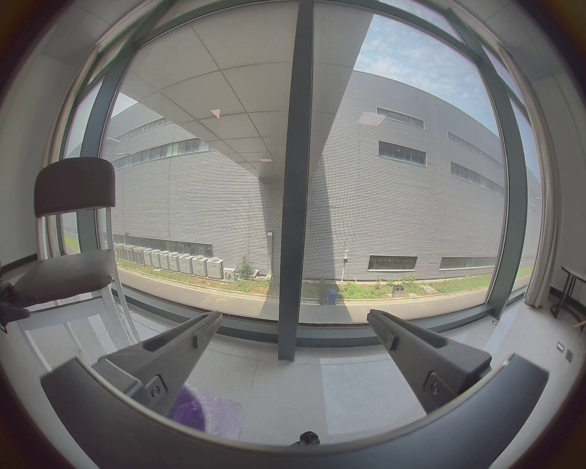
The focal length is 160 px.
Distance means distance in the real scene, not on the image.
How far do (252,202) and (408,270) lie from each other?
0.751 m

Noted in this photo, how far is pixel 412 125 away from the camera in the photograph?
19.83 inches

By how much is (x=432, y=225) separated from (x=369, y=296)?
43.8 cm

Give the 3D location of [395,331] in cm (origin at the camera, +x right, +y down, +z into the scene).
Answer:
(5.1, 4.8, 6.3)

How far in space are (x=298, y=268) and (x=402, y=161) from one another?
0.602 m

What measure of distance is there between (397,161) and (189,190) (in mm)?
898

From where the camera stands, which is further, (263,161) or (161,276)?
(161,276)

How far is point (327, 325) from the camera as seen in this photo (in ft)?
2.207

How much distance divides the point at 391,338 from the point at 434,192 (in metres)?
0.801

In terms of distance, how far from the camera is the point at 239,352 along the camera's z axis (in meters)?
0.556

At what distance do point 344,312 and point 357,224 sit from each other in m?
0.406

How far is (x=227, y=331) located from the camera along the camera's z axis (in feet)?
2.076

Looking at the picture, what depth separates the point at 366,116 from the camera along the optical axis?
517 mm

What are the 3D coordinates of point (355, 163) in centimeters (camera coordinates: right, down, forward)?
(24.3, -27.5, 55.7)

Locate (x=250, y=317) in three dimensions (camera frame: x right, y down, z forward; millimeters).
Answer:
(-207, 401, 704)

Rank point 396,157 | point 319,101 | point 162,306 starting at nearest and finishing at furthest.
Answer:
point 319,101 < point 396,157 < point 162,306

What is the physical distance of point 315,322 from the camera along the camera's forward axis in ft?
2.251

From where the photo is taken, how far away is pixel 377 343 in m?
0.595

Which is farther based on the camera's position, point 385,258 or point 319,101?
point 385,258

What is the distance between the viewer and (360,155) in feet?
1.806

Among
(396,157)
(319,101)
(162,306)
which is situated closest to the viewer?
(319,101)

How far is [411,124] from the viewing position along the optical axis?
1.650ft
